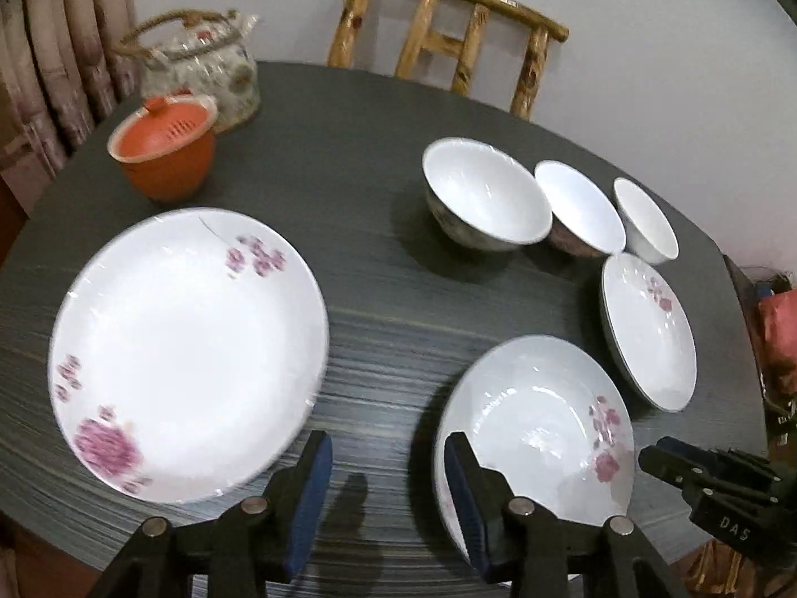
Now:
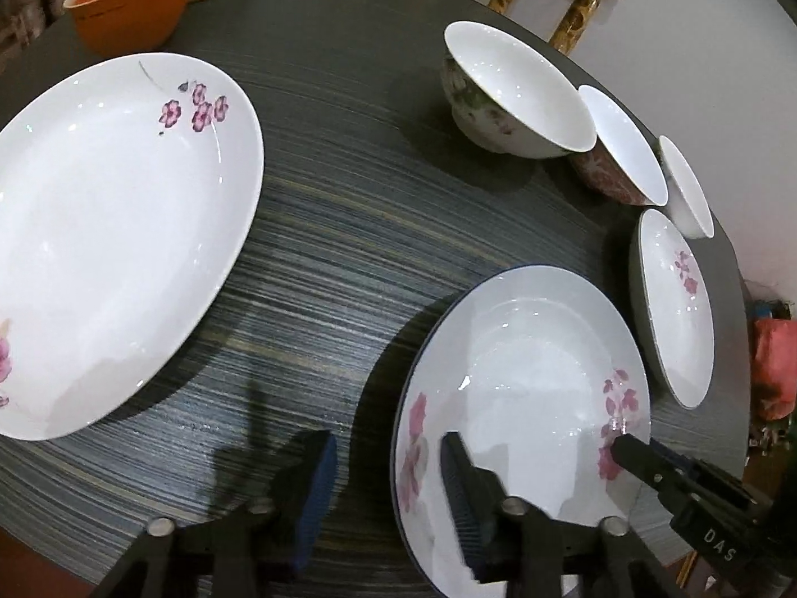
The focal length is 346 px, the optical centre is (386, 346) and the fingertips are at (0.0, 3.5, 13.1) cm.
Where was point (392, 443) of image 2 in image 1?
[432, 474]
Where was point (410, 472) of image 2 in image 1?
[447, 490]
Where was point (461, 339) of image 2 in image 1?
[471, 400]
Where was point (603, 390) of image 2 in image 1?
[589, 414]
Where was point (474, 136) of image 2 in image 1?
[460, 241]
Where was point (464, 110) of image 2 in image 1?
[447, 227]
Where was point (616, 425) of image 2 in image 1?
[603, 439]
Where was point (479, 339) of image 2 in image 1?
[485, 397]
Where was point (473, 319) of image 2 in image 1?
[479, 384]
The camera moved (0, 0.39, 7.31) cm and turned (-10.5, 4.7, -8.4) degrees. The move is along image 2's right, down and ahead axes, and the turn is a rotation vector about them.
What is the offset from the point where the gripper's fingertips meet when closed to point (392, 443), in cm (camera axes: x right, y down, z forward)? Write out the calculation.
Match in image 1: (432, 474)
Lens distortion: too large to triangulate
Depth ≈ 11.0 cm
Right of the camera = (x − centre x) × depth / focal length = (392 − 386) × 11.0 / 346 = 0.2 cm
Down from the camera = (y − centre y) × depth / focal length = (443 − 346) × 11.0 / 346 = 3.1 cm
From the fingertips = (right, down, depth) − fingertips = (0.2, 3.1, 11.0) − (0.0, 3.5, 13.1) = (0.2, -0.4, -2.1) cm
If I closed now, would that point be between the fingertips? yes
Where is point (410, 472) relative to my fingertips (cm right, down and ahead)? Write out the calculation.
Match in image 1: (447, 490)
Lens distortion: too large to triangulate
Depth ≈ 12.0 cm
Right of the camera ≈ 0.9 cm
Down from the camera ≈ 4.6 cm
From the fingertips = (right, down, depth) − fingertips = (0.9, 4.6, 12.0) − (0.0, 3.5, 13.1) = (0.9, 1.1, -1.1) cm
If I closed now, would that point be between the fingertips? yes
